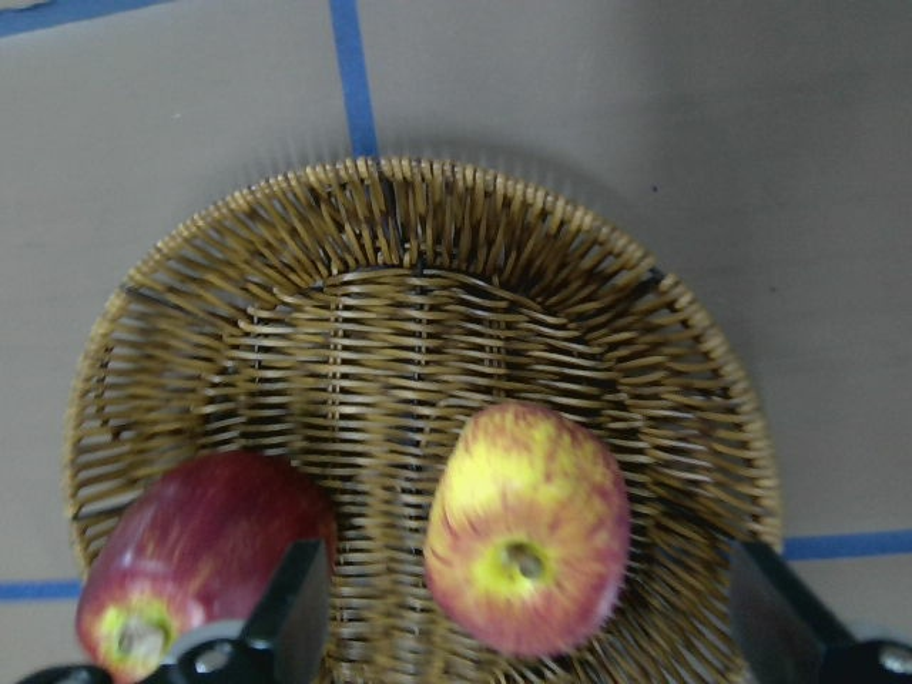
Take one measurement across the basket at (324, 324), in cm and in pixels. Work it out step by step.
True span ≈ 25.2 cm
Opposite edges: (67, 421), (763, 421)
Span in pixels = 763 - 67 = 696 px
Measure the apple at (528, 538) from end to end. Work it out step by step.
True span ≈ 7.7 cm
Opposite edges: (492, 647), (568, 420)
Span in pixels = √((568 - 492)² + (647 - 420)²) = 239 px
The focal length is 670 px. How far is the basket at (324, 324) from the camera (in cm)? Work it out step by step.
Depth = focal length × true span / span in pixels = 670 × 25.2 / 696 = 24.3 cm
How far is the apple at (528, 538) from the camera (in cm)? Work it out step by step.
Depth = focal length × true span / span in pixels = 670 × 7.7 / 239 = 21.6 cm
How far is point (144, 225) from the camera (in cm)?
27.3
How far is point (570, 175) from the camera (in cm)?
24.8
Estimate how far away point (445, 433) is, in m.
0.273
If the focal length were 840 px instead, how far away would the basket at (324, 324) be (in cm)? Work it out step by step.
Depth = focal length × true span / span in pixels = 840 × 25.2 / 696 = 30.4 cm
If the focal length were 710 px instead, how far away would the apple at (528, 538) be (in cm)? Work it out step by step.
Depth = focal length × true span / span in pixels = 710 × 7.7 / 239 = 22.9 cm
